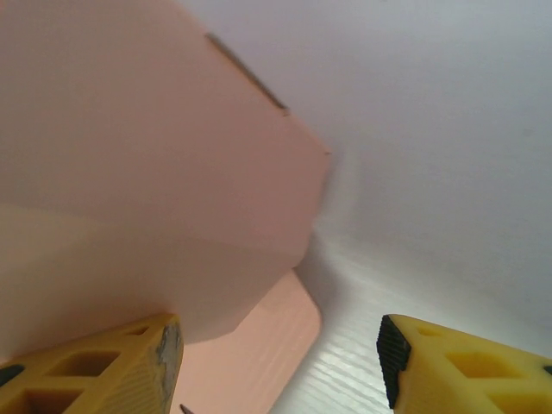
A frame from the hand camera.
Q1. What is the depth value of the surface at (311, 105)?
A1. Roughly 0.147m

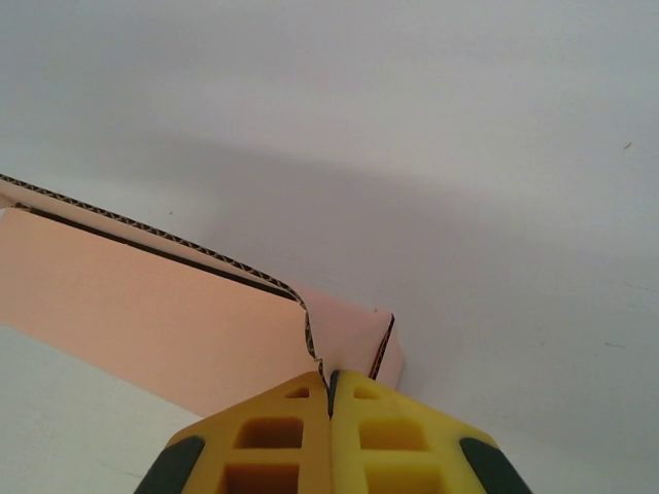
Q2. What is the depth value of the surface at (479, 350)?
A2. Roughly 0.201m

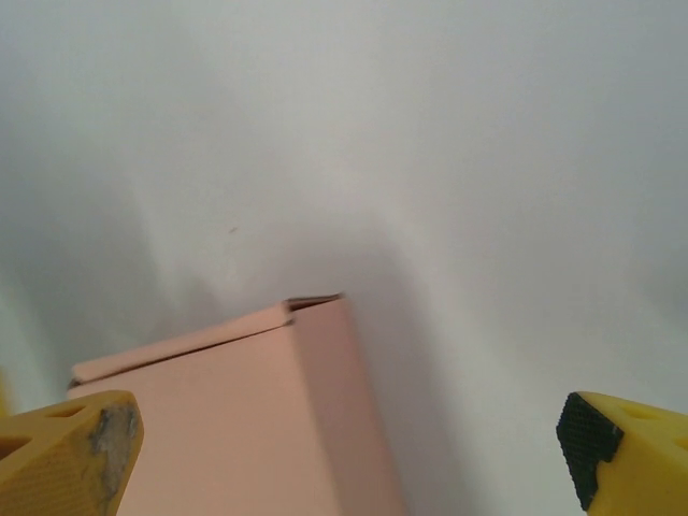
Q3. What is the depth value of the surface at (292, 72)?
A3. Roughly 0.171m

